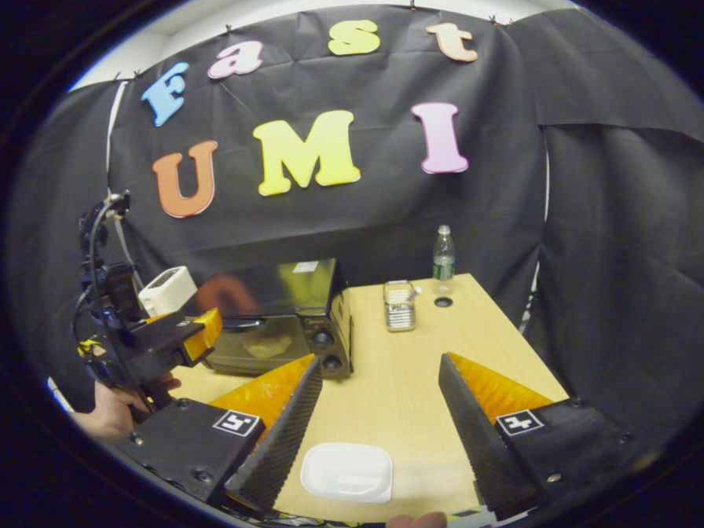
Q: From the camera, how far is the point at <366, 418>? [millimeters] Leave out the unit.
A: 374
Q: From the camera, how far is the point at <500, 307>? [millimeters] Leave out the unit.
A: 1052
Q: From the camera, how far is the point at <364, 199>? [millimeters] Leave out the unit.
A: 856
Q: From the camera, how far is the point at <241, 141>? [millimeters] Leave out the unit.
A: 759
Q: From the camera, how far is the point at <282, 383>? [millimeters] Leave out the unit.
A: 110
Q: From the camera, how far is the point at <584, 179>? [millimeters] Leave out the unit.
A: 557
